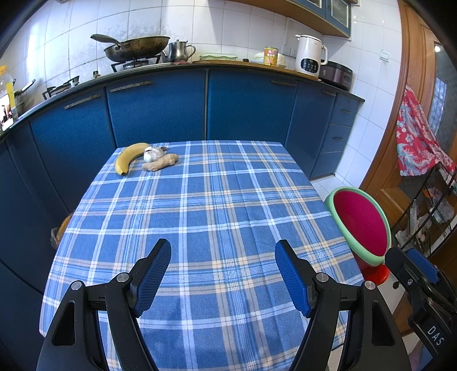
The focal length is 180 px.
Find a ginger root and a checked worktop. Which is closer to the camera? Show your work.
Ginger root: at (160, 163), depth ≈ 40.0 cm
Checked worktop: at (217, 205), depth ≈ 32.8 cm
Compare the depths: 32.8 < 40.0
Closer to the camera: checked worktop
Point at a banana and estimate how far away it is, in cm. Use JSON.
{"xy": [128, 157], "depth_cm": 41.3}
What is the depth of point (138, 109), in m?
0.54
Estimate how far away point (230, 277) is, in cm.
22.6
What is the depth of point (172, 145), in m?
0.50
